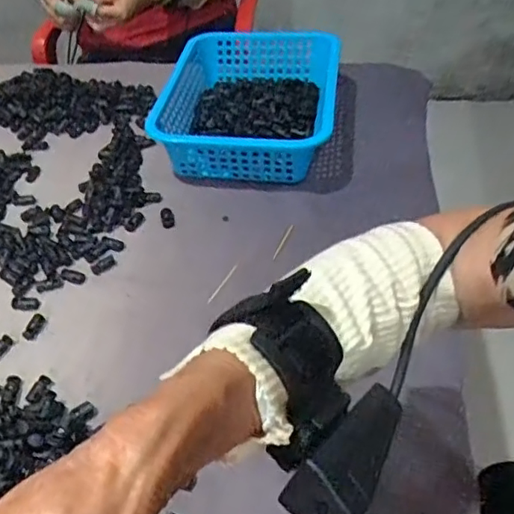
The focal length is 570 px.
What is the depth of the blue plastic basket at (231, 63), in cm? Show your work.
Edges: (144, 122), (335, 121)
Physical size ≈ 26.1 cm
Apparent size = √((335 - 144)² + (122 - 121)²) = 191 px
Distance from the camera = focal length × physical size / apparent size = 570 × 26.1 / 191 = 77.9 cm
